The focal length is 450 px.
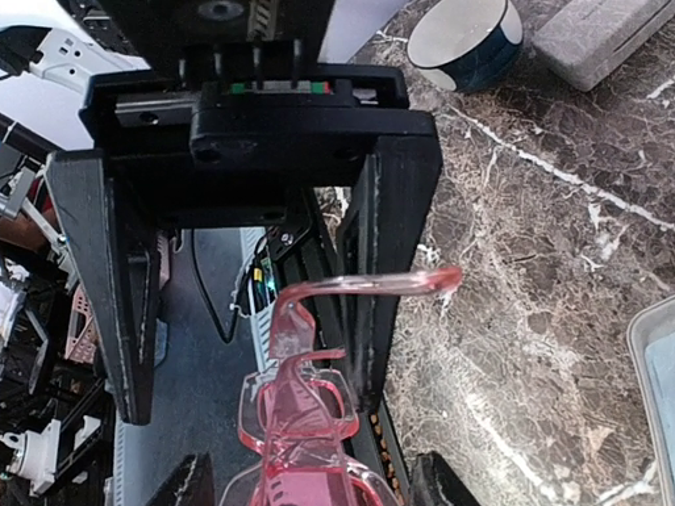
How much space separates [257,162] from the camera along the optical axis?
130 millimetres

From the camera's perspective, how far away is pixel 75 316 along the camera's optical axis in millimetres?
832

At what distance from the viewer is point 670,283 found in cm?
21.7

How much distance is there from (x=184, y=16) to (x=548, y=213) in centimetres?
29.1

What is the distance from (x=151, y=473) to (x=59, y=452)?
0.419 metres

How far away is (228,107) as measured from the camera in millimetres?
117

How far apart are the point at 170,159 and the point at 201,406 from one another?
0.427m

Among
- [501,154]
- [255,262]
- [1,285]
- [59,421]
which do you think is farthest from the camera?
[1,285]

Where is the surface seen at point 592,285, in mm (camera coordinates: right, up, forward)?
(161, -21, 254)

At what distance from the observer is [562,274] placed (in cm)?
27.4

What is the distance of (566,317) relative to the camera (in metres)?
0.260

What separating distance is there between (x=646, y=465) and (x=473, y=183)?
25.2cm

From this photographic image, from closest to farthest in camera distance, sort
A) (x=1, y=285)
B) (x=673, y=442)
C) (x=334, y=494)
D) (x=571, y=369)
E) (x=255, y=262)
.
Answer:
(x=334, y=494)
(x=673, y=442)
(x=571, y=369)
(x=255, y=262)
(x=1, y=285)

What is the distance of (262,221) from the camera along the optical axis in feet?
0.570

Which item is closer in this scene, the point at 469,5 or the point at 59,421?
the point at 469,5

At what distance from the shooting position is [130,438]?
59.6 cm

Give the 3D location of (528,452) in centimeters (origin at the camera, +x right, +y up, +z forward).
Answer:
(11.6, -11.9, 23.7)

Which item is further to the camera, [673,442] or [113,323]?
[673,442]

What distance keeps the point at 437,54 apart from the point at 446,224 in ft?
0.494

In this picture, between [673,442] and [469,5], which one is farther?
[469,5]

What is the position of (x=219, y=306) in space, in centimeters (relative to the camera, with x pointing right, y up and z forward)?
(-15.2, -7.0, 56.6)

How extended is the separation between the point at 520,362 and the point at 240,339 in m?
0.326

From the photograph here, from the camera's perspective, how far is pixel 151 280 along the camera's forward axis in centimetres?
15.2
